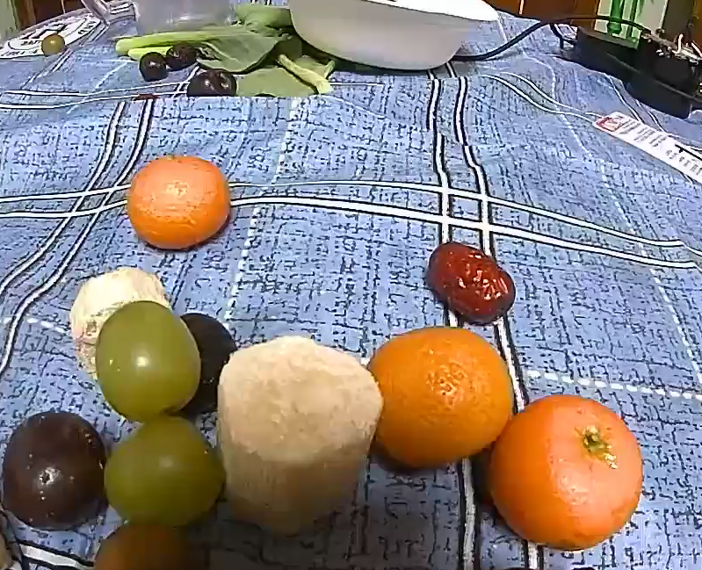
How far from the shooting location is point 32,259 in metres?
0.182

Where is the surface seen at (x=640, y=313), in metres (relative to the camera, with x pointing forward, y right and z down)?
(0.175, 0.103, 0.005)

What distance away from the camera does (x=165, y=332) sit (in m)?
0.108

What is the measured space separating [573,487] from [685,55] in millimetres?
393

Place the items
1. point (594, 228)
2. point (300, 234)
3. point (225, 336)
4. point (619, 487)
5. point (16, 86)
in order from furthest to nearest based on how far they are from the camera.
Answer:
point (16, 86) > point (594, 228) > point (300, 234) > point (225, 336) > point (619, 487)

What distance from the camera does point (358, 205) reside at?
206 mm

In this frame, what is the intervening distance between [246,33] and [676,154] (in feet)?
0.945

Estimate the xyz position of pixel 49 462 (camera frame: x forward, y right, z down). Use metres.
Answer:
(0.097, -0.064, 0.035)

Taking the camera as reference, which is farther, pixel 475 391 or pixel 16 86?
pixel 16 86

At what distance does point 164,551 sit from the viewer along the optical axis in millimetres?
89

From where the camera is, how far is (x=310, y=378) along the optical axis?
10.5 cm

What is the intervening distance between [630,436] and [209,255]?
141 millimetres

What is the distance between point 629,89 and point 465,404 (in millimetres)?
394

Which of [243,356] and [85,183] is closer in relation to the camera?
[243,356]

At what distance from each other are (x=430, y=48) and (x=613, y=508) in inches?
11.58

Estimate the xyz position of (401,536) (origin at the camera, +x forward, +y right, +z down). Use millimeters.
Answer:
(109, 12, 54)

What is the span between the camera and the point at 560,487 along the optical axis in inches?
3.76

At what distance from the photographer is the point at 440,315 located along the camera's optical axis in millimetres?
167

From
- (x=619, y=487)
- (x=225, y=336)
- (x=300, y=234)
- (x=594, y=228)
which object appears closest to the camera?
(x=619, y=487)

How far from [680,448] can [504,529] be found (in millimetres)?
65

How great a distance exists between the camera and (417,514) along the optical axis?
113 mm

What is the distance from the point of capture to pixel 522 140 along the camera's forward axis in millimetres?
270

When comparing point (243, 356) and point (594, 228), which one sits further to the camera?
point (594, 228)
